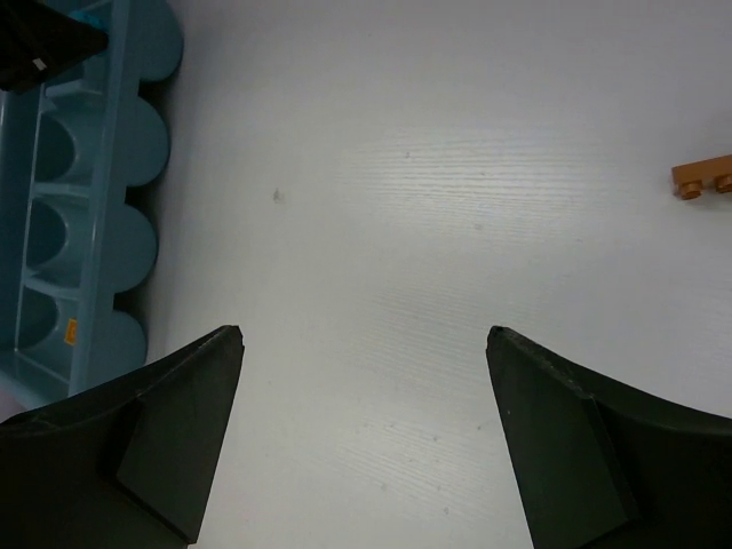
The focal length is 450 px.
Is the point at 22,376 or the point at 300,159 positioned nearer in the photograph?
the point at 300,159

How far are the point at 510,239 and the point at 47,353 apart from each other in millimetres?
641

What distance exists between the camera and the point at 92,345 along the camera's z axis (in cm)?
45.5

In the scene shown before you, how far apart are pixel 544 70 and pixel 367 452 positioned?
31.0 cm

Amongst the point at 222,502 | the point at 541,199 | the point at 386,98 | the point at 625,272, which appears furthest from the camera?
the point at 222,502

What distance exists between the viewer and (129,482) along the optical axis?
0.268 ft

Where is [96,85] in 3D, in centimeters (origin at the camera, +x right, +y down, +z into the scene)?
(-30.3, -21.4, 50.8)

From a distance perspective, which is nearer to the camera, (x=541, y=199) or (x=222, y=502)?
(x=541, y=199)

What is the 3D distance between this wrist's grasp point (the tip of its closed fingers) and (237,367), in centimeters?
4.3

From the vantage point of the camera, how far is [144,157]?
499 mm

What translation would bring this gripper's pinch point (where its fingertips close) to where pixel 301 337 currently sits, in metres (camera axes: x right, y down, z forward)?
(-0.055, 0.038, 0.257)

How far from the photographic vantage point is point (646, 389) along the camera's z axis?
0.259 meters

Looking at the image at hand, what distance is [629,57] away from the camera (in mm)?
273

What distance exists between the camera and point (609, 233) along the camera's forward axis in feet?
0.899

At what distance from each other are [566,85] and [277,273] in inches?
11.10

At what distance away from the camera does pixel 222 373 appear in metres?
0.133

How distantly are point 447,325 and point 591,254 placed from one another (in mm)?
107

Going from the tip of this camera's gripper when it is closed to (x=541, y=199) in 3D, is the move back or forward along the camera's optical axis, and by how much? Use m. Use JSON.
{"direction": "forward", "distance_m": 0.148}

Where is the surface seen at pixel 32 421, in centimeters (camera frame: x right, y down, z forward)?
(-5.5, 2.5, 7.4)

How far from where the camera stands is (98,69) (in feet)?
1.670

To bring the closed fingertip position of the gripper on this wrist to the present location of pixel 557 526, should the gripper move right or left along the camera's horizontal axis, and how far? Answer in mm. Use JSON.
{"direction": "right", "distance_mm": 42}

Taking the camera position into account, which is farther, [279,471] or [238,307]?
[238,307]

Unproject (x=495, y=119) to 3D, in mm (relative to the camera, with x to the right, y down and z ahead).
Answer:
(94, -108, 317)

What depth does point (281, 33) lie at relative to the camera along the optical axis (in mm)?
442

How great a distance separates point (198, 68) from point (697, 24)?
0.470 metres

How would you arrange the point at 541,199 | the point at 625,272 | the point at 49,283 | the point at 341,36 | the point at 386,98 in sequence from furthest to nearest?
the point at 49,283, the point at 341,36, the point at 386,98, the point at 541,199, the point at 625,272

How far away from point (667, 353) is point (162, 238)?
1.657ft
